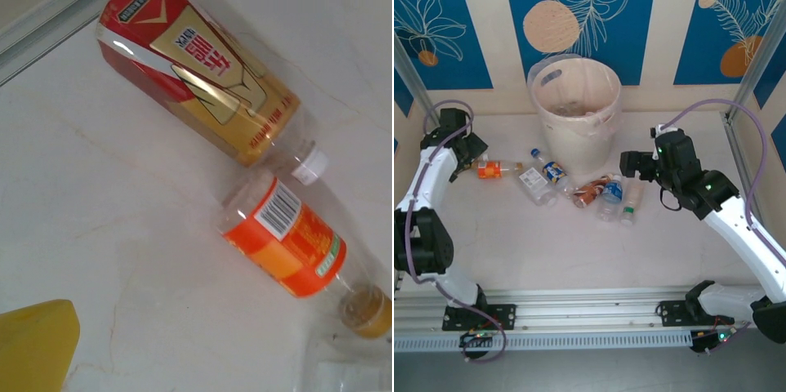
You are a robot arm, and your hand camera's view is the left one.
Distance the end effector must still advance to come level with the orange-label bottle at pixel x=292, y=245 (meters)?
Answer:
around 0.107 m
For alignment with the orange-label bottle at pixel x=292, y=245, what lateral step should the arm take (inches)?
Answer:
right 1.5 in
